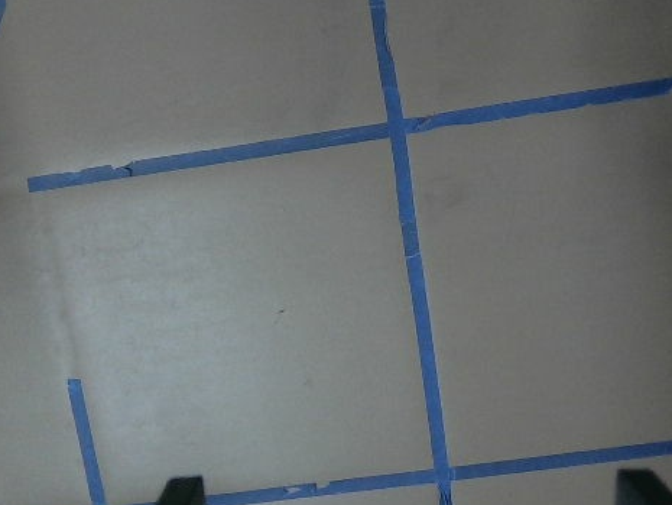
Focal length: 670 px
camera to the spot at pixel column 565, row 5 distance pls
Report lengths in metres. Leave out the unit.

0.414

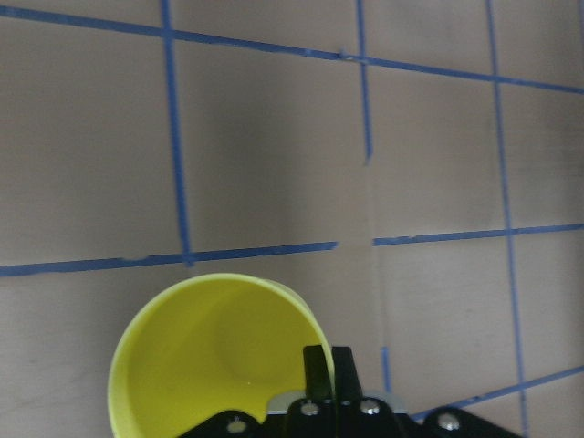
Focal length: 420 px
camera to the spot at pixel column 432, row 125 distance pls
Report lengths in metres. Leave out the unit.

0.595

